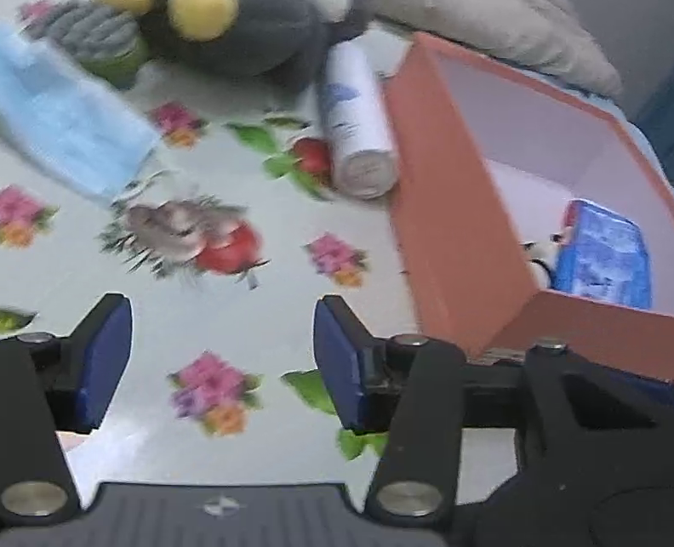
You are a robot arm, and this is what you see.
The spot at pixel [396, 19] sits 87.6 cm from the camera.
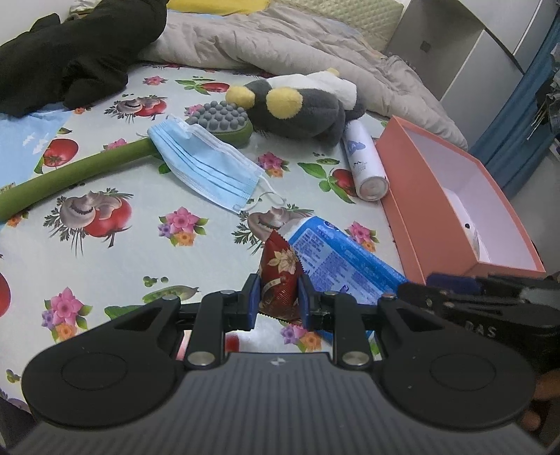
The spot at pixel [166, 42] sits 53.1 cm from the camera.
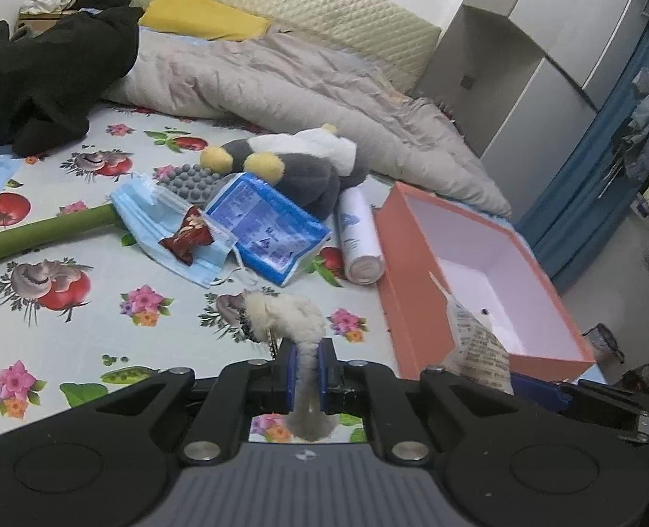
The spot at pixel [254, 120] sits 72.2 cm from the camera.
